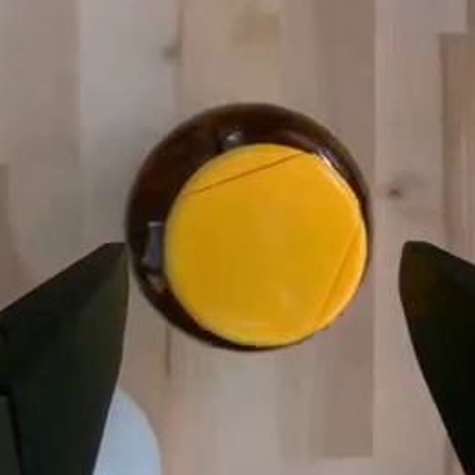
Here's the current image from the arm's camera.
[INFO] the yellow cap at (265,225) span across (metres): 0.05
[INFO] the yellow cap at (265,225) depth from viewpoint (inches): 5
